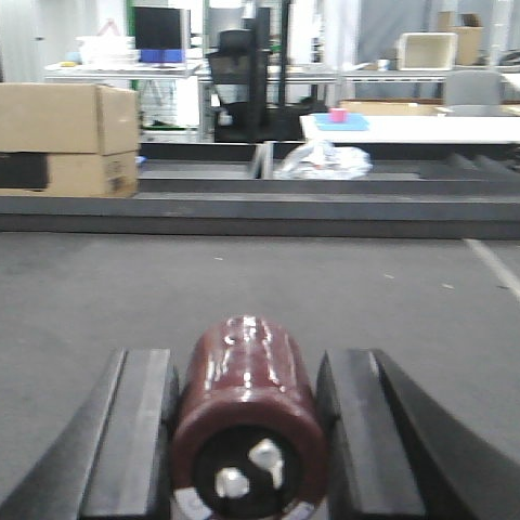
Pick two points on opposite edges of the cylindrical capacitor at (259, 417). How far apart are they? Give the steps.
Real size ~ 2.4 cm
Edge pixels: (178, 417), (319, 417)
Size in the image = 319 - 178 = 141 px
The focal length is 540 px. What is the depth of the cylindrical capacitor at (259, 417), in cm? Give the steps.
Depth = focal length * real size / size in the image = 540 * 2.4 / 141 = 9.2 cm
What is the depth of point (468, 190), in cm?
121.9
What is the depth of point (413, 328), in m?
0.751
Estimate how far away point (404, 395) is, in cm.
9.0
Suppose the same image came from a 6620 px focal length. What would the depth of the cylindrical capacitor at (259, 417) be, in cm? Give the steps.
Depth = focal length * real size / size in the image = 6620 * 2.4 / 141 = 112.7 cm
